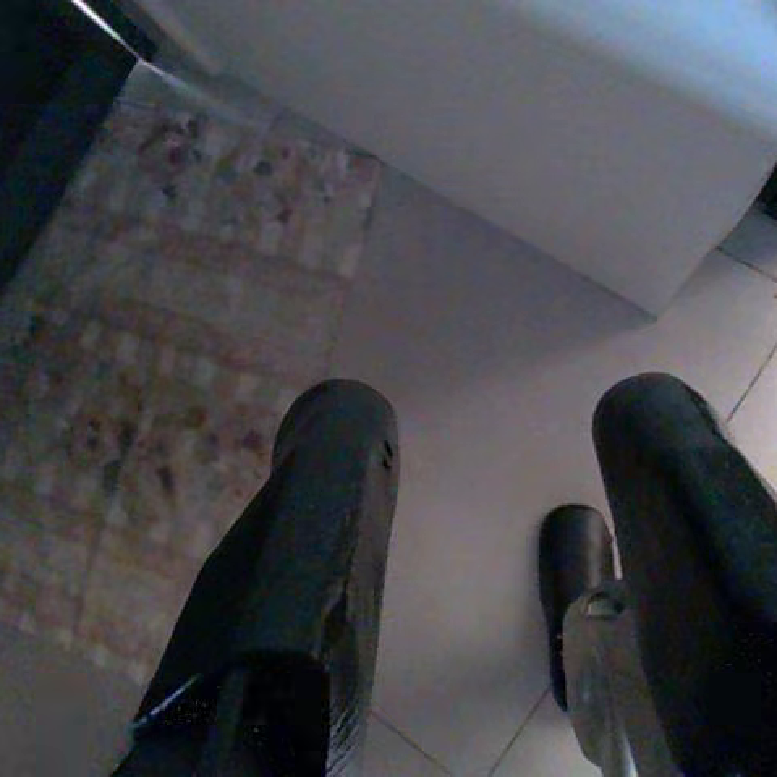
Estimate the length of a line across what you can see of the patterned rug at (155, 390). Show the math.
Real size ≈ 60.3 cm
Endpoints: (81, 651), (231, 126)
Size in the image = √((231 - 81)² + (651 - 126)²) = 546 px
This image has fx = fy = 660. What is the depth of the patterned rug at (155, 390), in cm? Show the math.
Depth = focal length × real size / size in the image = 660 × 60.3 / 546 = 72.9 cm
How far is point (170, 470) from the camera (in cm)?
70.7
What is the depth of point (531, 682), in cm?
61.7
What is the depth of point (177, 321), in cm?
72.3
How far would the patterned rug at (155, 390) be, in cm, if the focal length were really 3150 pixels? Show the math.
Depth = focal length × real size / size in the image = 3150 × 60.3 / 546 = 347.9 cm
